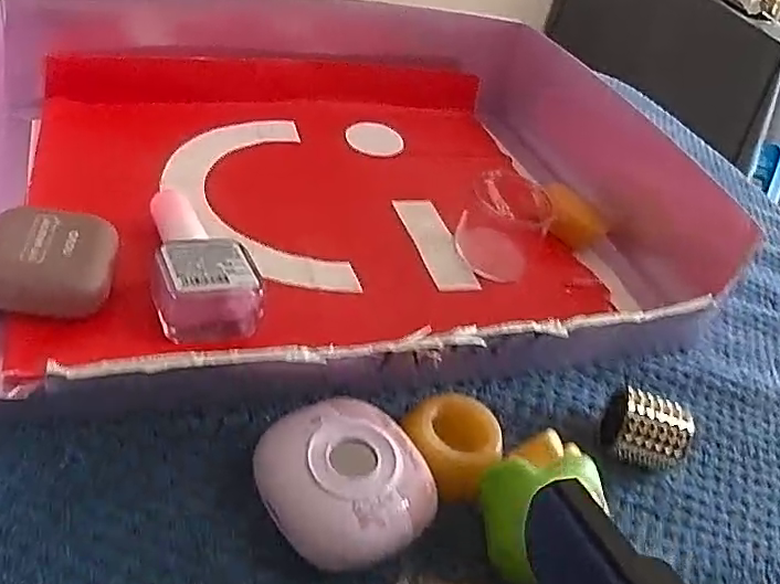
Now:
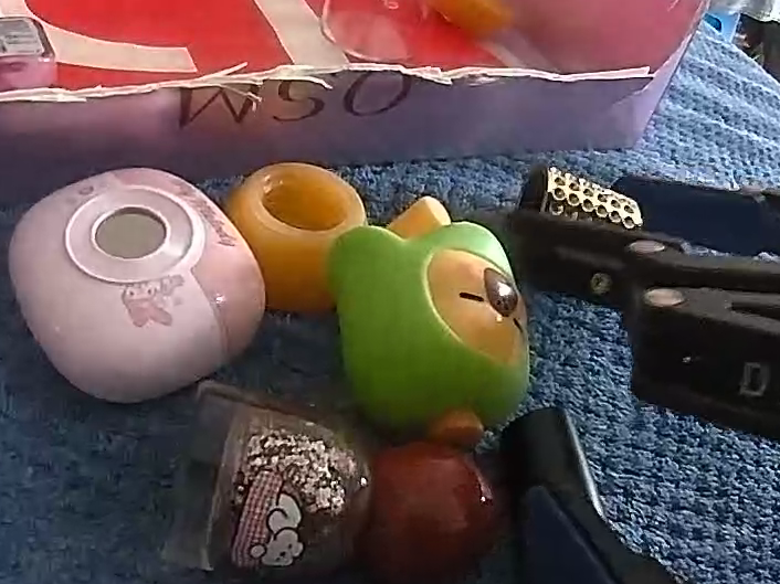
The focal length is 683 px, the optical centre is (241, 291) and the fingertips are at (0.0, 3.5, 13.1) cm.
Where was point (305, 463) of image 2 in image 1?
out of view
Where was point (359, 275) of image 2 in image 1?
[502, 492]
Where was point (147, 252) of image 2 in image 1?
[366, 474]
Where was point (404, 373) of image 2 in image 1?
[530, 560]
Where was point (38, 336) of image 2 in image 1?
[281, 527]
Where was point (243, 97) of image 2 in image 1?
[427, 354]
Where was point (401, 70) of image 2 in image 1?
[534, 327]
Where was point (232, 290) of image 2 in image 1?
[419, 499]
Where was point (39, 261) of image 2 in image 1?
[285, 474]
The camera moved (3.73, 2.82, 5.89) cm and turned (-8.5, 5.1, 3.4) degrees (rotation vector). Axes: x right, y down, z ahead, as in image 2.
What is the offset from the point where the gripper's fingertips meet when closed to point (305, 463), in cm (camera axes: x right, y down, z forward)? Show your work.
Match in image 1: out of view, so can't triangulate
Depth by eye ≈ 10.0 cm
Right of the camera = (x - centre x) × depth / focal length = (305 - 241) × 10.0 / 683 = 0.9 cm
Down from the camera = (y - centre y) × depth / focal length = (463 - 291) × 10.0 / 683 = 2.5 cm
From the fingertips = (right, down, depth) - fingertips = (0.9, 2.5, 10.0) - (0.0, 3.5, 13.1) = (0.9, -1.0, -3.1) cm
If I closed now, would that point be between the fingertips? maybe
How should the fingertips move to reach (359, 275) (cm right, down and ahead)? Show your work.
Match in image 1: (502, 492)
Lens distortion: too large to triangulate
Depth by eye ≈ 12.7 cm
Right of the camera = (x - centre x) × depth / focal length = (359 - 241) × 12.7 / 683 = 2.2 cm
Down from the camera = (y - centre y) × depth / focal length = (275 - 291) × 12.7 / 683 = -0.3 cm
From the fingertips = (right, down, depth) - fingertips = (2.2, -0.3, 12.7) - (0.0, 3.5, 13.1) = (2.2, -3.8, -0.4) cm
If I closed now, would that point be between the fingertips? no
